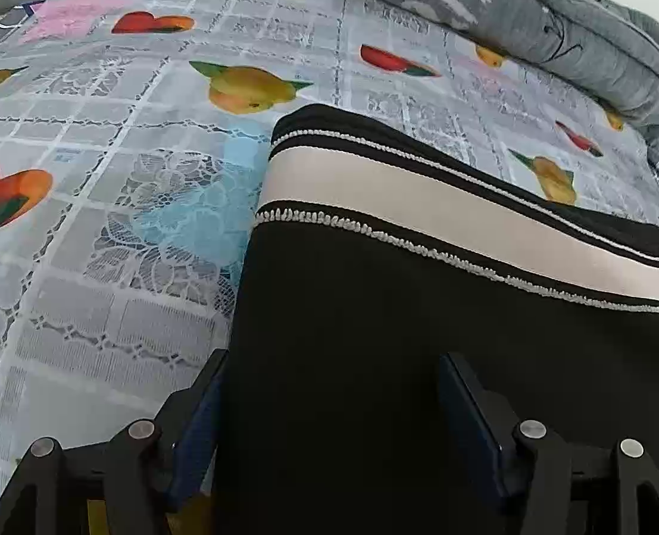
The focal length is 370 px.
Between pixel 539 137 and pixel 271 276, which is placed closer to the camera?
pixel 271 276

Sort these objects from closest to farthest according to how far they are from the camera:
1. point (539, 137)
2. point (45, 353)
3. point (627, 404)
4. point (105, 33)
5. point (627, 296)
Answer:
1. point (45, 353)
2. point (627, 404)
3. point (627, 296)
4. point (105, 33)
5. point (539, 137)

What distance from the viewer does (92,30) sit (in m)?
0.242

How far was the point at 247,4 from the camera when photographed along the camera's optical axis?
299 millimetres

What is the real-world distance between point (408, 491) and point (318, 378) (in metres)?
0.046

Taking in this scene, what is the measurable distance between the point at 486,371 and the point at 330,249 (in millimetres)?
72

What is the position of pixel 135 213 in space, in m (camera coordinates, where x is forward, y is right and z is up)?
(0.143, -0.084, 0.023)

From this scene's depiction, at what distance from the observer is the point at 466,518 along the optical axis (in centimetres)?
9.2

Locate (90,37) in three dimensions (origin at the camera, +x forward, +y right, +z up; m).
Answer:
(0.235, -0.221, 0.210)

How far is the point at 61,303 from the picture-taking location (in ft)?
0.368

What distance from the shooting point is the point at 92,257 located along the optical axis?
126 mm

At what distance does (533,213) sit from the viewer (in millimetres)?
163

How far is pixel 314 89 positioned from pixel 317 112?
97mm

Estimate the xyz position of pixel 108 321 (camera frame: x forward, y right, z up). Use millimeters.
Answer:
(114, -80, -20)

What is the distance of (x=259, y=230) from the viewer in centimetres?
12.9

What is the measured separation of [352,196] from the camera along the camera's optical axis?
0.137m

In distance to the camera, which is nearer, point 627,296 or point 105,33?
point 627,296

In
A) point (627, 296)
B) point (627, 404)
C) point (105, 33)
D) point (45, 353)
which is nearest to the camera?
point (45, 353)

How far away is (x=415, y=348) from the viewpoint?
0.388 ft

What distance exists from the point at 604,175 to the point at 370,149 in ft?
1.098

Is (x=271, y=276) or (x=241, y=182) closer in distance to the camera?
(x=271, y=276)

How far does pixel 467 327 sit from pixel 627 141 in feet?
1.732

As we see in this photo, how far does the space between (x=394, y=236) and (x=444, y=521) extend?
10.2 centimetres
